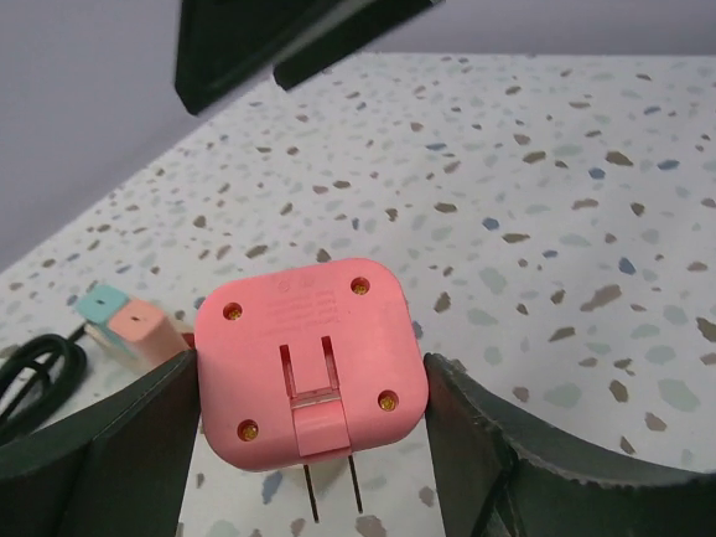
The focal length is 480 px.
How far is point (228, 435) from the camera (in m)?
0.13
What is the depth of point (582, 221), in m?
0.36
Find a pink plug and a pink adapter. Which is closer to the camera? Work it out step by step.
Pink plug: pixel (140, 323), depth ≈ 30.5 cm
Pink adapter: pixel (311, 363), depth ≈ 13.8 cm
Depths: 13.8 < 30.5
Answer: pink adapter
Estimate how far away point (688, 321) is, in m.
0.28
